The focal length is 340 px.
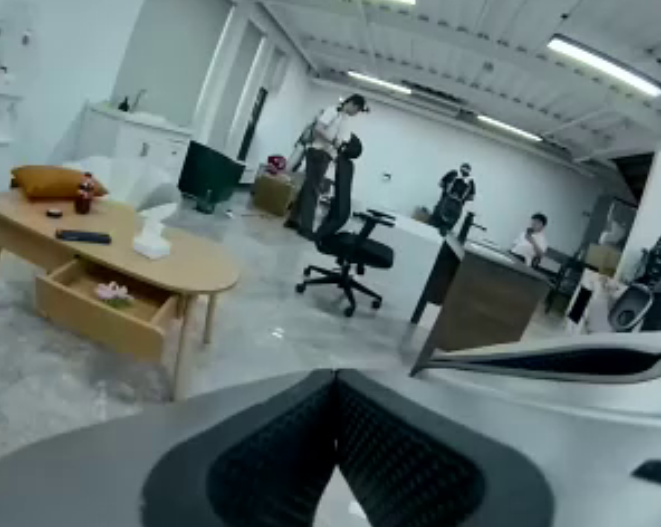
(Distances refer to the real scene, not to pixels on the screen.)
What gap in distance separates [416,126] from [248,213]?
2791mm

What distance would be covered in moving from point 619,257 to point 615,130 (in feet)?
6.024

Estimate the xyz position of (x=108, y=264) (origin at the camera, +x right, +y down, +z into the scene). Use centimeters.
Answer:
(-64.4, 2.0, 88.4)

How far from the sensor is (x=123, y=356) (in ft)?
3.864

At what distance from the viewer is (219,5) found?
10.352 ft

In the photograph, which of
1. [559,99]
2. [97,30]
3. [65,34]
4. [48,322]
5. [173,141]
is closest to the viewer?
[48,322]

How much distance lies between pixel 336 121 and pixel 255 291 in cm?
211.4

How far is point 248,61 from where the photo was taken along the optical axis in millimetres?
4247

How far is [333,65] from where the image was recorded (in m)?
4.546

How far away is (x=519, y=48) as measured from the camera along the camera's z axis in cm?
291.2

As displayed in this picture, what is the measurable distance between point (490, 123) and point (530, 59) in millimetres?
1537

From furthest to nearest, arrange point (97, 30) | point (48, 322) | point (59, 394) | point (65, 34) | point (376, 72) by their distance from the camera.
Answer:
1. point (376, 72)
2. point (97, 30)
3. point (65, 34)
4. point (48, 322)
5. point (59, 394)

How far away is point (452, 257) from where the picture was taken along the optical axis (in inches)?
90.24

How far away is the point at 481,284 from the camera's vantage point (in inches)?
66.79

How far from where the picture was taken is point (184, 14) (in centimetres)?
275.0

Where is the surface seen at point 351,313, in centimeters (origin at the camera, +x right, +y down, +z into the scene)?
(13.9, 33.5, 224.1)

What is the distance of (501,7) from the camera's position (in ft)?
7.699

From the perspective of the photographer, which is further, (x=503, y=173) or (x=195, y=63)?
(x=503, y=173)

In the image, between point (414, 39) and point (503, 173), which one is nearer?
point (414, 39)

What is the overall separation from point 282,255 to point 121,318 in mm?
2210

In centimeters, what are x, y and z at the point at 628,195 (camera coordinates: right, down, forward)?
(490.5, -94.7, 439.5)

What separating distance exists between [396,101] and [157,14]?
353.4 cm

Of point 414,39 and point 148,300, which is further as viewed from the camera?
point 414,39
